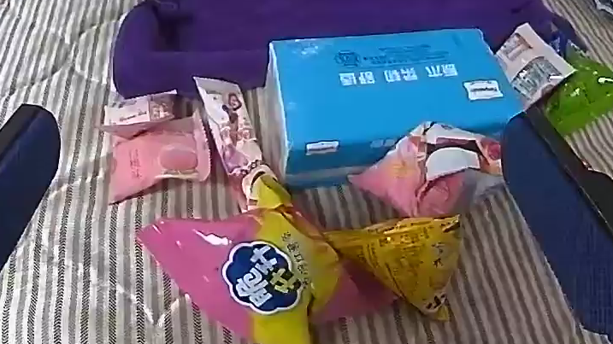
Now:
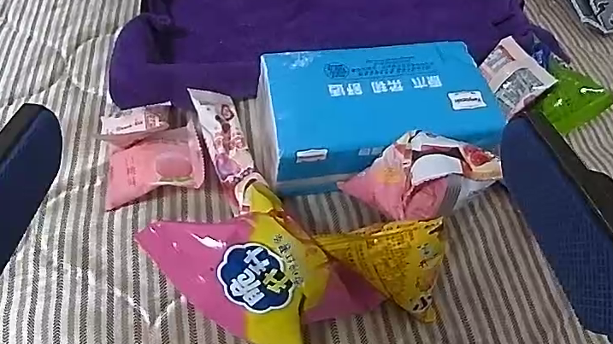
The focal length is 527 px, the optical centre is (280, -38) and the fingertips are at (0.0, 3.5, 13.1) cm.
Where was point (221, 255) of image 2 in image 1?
[227, 254]
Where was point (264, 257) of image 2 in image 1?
[272, 256]
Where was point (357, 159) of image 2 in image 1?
[370, 151]
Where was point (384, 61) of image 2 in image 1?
[397, 48]
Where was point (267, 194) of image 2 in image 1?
[275, 187]
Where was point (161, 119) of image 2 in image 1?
[165, 109]
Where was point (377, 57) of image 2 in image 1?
[390, 45]
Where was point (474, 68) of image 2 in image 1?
[491, 57]
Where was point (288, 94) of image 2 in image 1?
[298, 83]
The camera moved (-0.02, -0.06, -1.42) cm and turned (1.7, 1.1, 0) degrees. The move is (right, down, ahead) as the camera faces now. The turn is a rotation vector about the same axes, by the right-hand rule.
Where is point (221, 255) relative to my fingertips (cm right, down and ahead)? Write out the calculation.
Same point in image 1: (227, 254)
Lens distortion: too large to triangulate
Depth by eye ~ 23.2 cm
Right of the camera ~ -2.9 cm
Down from the camera ~ 14.6 cm
Offset = (right, down, depth) - fingertips = (-2.9, 14.6, 23.2) - (0.0, 3.5, 13.1) = (-2.9, 11.1, 10.1) cm
Is that point where the fingertips would close? no
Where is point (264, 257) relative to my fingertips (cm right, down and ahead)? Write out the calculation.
Same point in image 1: (272, 256)
Lens distortion: too large to triangulate
Depth by eye ~ 23.0 cm
Right of the camera ~ -0.8 cm
Down from the camera ~ 14.5 cm
Offset = (right, down, depth) - fingertips = (-0.8, 14.5, 23.0) - (0.0, 3.5, 13.1) = (-0.8, 11.0, 9.9) cm
Is that point where the fingertips would close? no
